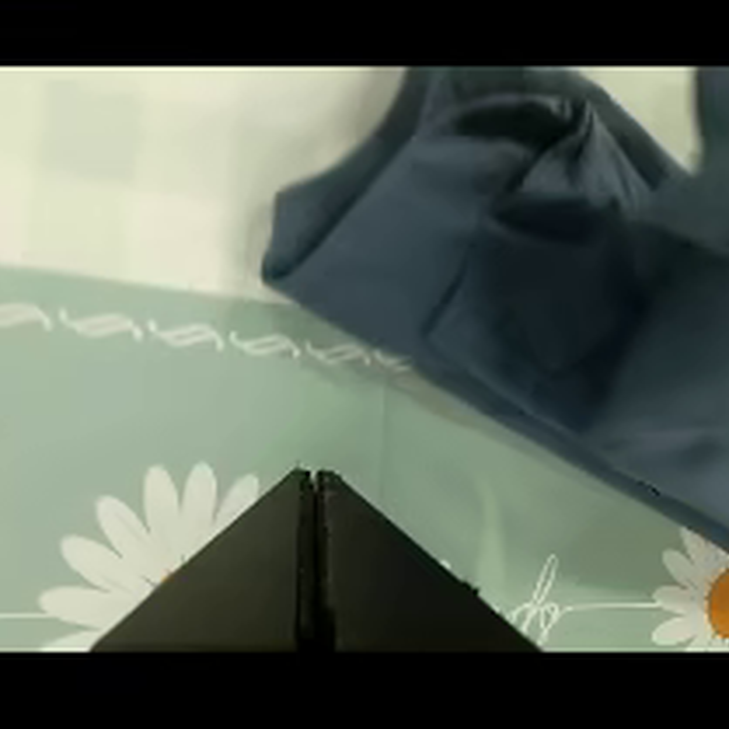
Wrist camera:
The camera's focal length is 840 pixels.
1. what is distance of the spot at pixel (242,221) to the camera
A: 85.4 cm B: 35.4 cm C: 55.0 cm D: 22.8 cm
B
2. Tell me the depth offset from the spot at pixel (305,329) to the spot at pixel (695,608).
A: 19.5 cm B: 9.9 cm C: 5.0 cm
B
3. i need the depth for the spot at pixel (594,197)
A: 42.8 cm B: 12.0 cm C: 22.7 cm
A
4. Give the 3D distance separating the spot at pixel (242,221) and the spot at pixel (695,608).
A: 15.3 cm B: 32.1 cm
B
5. delta depth the spot at pixel (504,381) vs the spot at pixel (179,130)?
A: 4.1 cm B: 1.6 cm C: 6.5 cm D: 2.5 cm
C
6. How far does the spot at pixel (277,158) lie from the point of view of this shot?
A: 59.8 cm B: 36.3 cm
B
7. If you stretched a string from the spot at pixel (504,381) straight to the spot at pixel (305,329), how long would it be?
A: 17.7 cm B: 10.6 cm
B
8. The spot at pixel (277,158) and the spot at pixel (179,130): distance?
A: 4.4 cm B: 8.6 cm C: 6.1 cm
A
